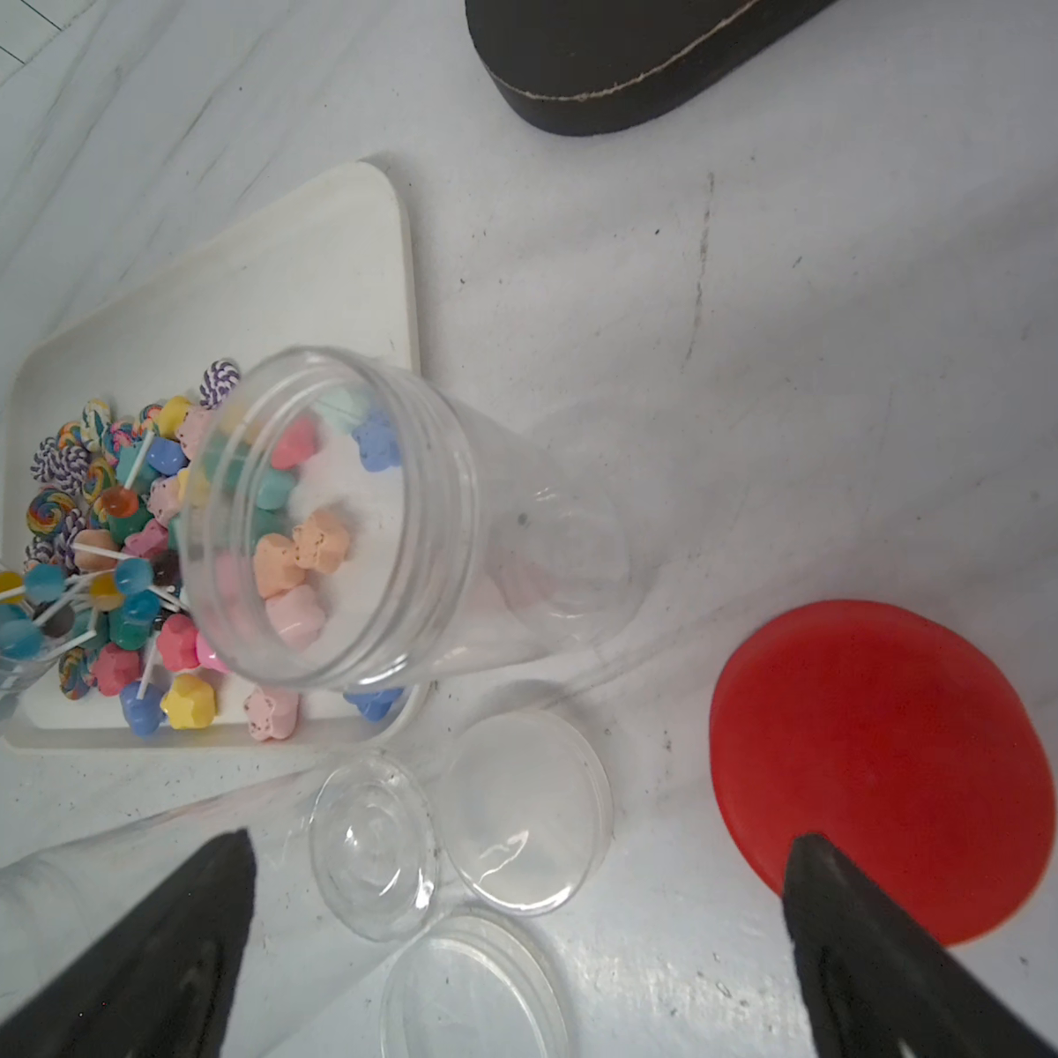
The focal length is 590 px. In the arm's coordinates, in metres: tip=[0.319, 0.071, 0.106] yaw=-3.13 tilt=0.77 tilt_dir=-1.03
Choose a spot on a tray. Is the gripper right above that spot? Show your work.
Tray: pixel (302, 277)
Going straight down, the gripper lands at: (657, 766)
Error right in the picture ~ -0.151 m
Error up in the picture ~ 0.184 m
Picture right, in the arm's axes = (cos(yaw), sin(yaw)) = (cos(-3.13), sin(-3.13)) = (-1.000, -0.012)
Picture up, in the arm's axes = (-sin(yaw), cos(yaw)) = (0.012, -1.000)
Move = error right * picture right + error up * picture up = -0.151 * (-1.000, -0.012) + 0.184 * (0.012, -1.000) = (0.153, -0.182) m
Goal = tip + move = (0.319, 0.071) + (0.153, -0.182) = (0.472, -0.111) m
Length of the move = sqrt(0.153**2 + (-0.182)**2) = 0.238 m
Lined up (within 0.02 m)? 0.238 >= 0.02, so no
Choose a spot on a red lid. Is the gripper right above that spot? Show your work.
Red lid: pixel (872, 733)
Going straight down, the gripper lands at: (657, 766)
Error right in the picture ~ 0.055 m
Error up in the picture ~ 0.015 m
Picture right, in the arm's axes = (cos(yaw), sin(yaw)) = (cos(-3.13), sin(-3.13)) = (-1.000, -0.012)
Picture up, in the arm's axes = (-sin(yaw), cos(yaw)) = (0.012, -1.000)
Move = error right * picture right + error up * picture up = 0.055 * (-1.000, -0.012) + 0.015 * (0.012, -1.000) = (-0.055, -0.016) m
Goal = tip + move = (0.319, 0.071) + (-0.055, -0.016) = (0.264, 0.055) m
Length of the move = sqrt((-0.055)**2 + (-0.016)**2) = 0.057 m
Lined up (within 0.02 m)? 0.057 >= 0.02, so no
